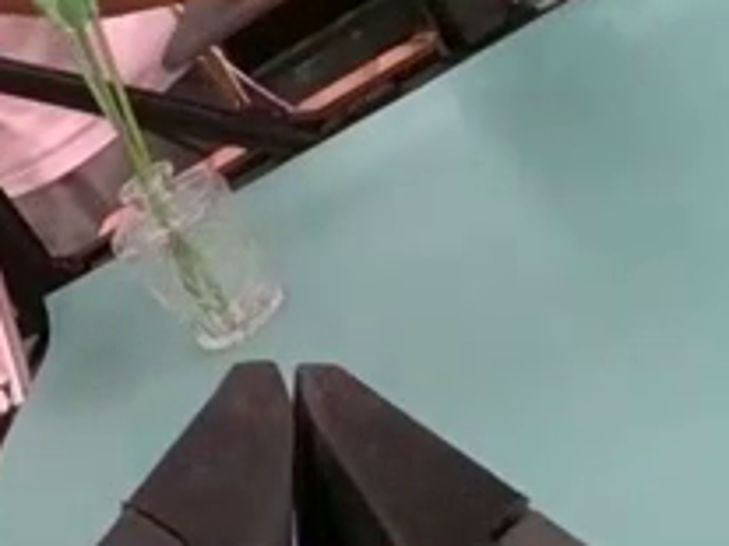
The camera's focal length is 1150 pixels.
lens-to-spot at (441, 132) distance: 69.1 cm.
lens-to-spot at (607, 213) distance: 51.2 cm.
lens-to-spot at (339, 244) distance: 63.5 cm.
